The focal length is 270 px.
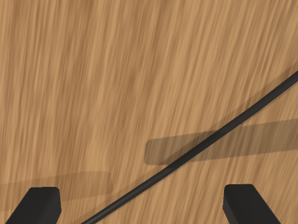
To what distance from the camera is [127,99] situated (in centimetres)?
11.6

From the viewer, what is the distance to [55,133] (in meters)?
0.119

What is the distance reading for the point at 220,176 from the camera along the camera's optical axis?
4.95 inches

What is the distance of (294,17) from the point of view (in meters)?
0.110

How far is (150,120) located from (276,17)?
0.215ft

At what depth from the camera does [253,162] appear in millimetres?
124

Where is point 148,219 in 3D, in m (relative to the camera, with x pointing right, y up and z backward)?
(0.000, -0.051, -0.131)

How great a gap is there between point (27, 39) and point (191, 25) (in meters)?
0.066

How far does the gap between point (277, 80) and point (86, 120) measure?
8.3 centimetres

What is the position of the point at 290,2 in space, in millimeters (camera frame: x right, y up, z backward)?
(56, 43, -108)

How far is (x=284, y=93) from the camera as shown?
0.384ft

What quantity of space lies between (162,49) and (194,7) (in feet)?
0.067

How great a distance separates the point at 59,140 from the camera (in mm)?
120

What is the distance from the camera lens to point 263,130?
0.121 metres

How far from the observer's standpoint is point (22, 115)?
0.384 feet

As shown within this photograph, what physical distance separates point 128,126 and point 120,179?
25 mm

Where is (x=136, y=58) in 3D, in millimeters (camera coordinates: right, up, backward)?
(-5, 22, -112)
